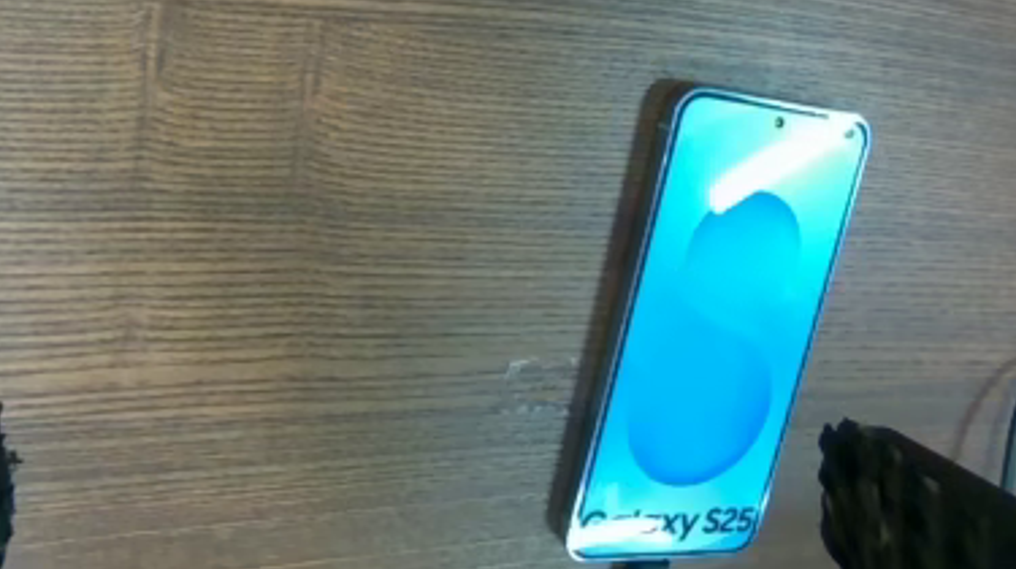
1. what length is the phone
14.5 cm
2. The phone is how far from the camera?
25.2 cm
